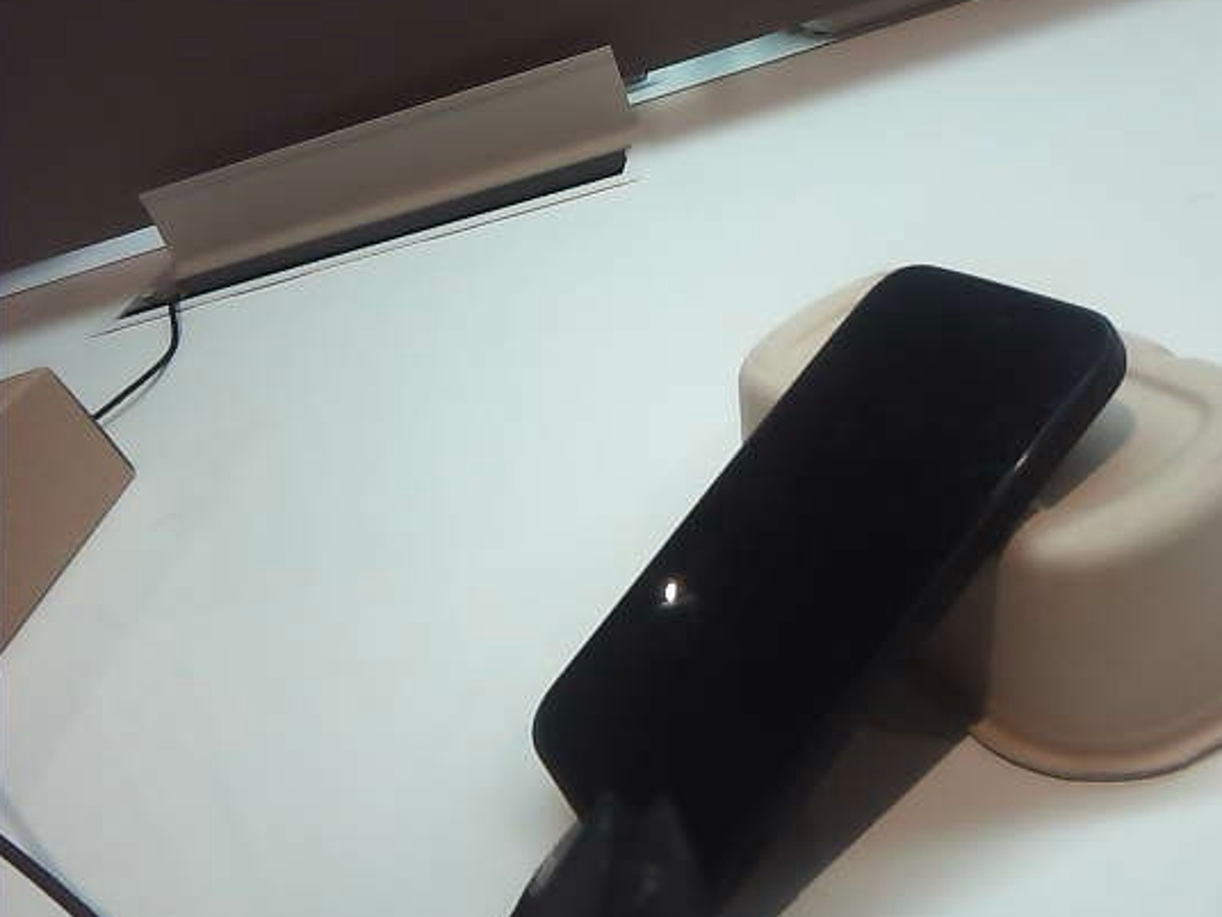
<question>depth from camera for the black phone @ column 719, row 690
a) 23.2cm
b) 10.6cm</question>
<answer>a</answer>
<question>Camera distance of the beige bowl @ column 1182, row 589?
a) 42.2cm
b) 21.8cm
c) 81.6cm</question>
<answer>b</answer>
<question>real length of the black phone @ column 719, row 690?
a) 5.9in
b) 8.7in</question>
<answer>a</answer>
